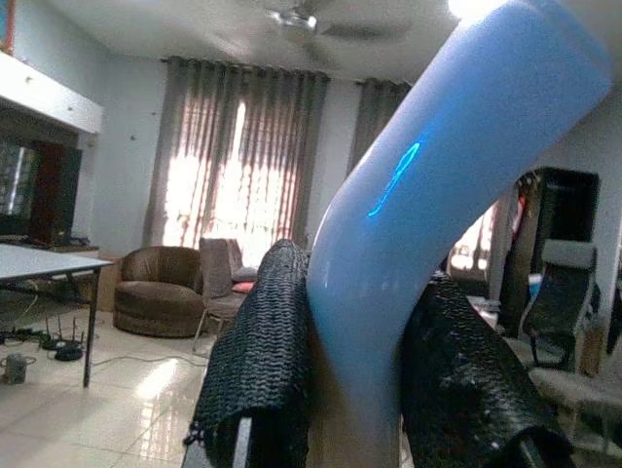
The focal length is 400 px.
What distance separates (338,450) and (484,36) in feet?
0.261

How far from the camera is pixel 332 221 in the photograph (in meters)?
0.073

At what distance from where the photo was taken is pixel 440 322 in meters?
0.067

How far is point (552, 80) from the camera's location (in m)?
0.060

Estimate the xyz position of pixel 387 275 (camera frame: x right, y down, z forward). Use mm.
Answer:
(13, 7, 66)

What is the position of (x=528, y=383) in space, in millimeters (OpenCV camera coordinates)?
(34, 23, 61)

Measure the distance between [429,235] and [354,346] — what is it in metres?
0.024

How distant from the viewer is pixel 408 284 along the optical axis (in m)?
0.067

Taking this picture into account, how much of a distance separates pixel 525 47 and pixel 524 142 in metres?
0.014

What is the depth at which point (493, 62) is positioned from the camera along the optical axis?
61 millimetres

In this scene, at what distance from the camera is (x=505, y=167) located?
6.4cm

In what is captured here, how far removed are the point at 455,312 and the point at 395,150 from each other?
0.099 ft

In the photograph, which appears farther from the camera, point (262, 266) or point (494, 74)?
point (262, 266)

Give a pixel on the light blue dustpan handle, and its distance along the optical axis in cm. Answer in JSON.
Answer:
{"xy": [428, 194], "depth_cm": 6.4}

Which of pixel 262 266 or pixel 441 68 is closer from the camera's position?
pixel 441 68

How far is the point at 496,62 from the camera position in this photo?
2.38 inches

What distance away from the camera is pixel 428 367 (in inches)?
2.56
